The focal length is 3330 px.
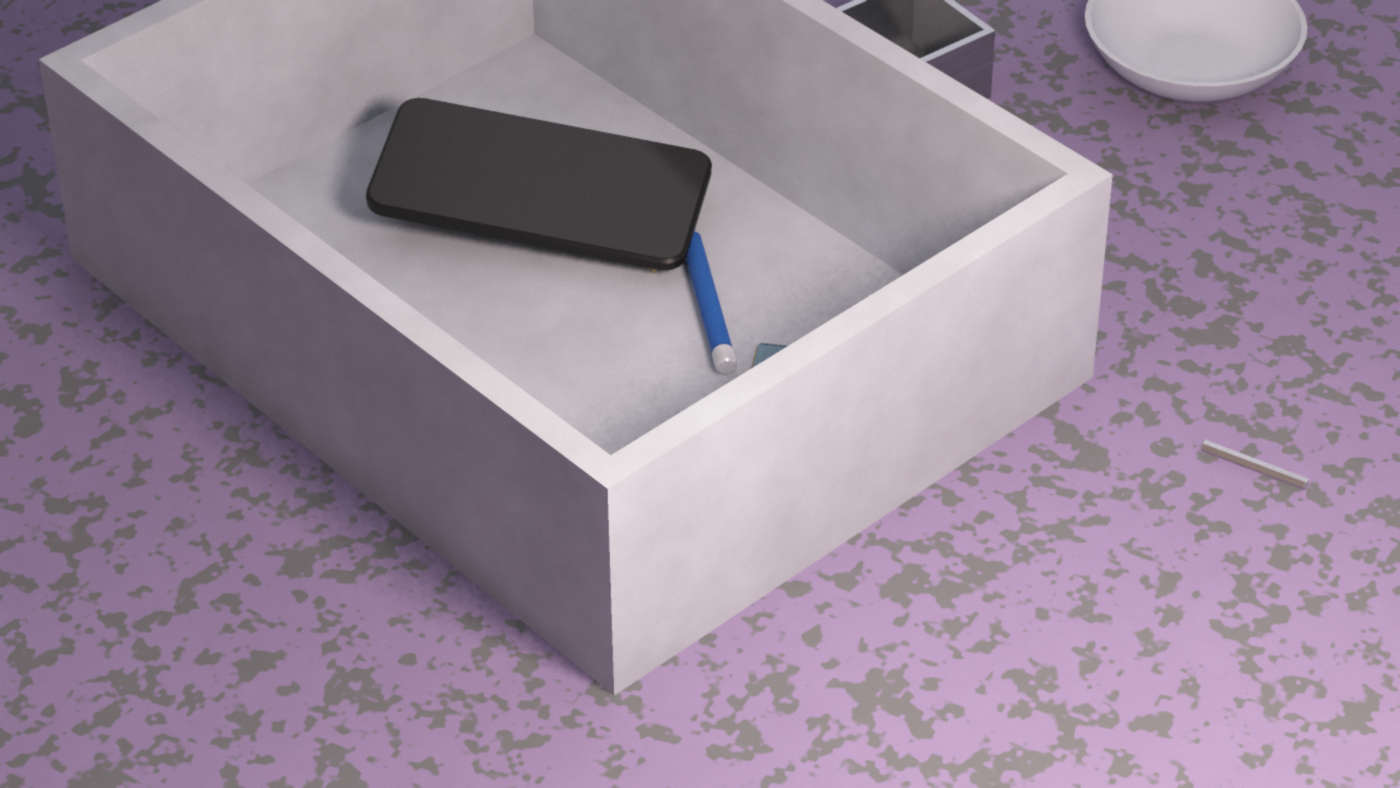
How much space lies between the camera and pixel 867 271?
1619 mm

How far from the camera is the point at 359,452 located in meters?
1.490

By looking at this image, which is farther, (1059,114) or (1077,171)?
(1059,114)

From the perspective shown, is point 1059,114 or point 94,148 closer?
point 94,148

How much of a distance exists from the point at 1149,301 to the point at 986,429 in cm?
13.6

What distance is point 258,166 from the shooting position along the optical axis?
1.672 meters

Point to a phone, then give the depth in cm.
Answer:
[540,183], 163.1 cm

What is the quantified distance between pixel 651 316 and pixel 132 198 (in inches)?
9.86

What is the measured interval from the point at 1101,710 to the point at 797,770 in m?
0.133

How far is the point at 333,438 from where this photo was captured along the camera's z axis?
150.4cm

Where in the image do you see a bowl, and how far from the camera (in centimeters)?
(1197, 43), 175.7 centimeters

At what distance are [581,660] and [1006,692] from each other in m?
0.181

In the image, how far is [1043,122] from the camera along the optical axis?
1.713 metres

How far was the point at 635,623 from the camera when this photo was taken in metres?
1.396

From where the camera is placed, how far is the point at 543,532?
4.567ft

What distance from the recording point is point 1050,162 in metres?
1.491

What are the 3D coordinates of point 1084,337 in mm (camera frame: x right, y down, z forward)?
(178, -26, 1540)

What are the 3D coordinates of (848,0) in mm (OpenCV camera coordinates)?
(80, -212, 1795)

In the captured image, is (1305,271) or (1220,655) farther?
(1305,271)
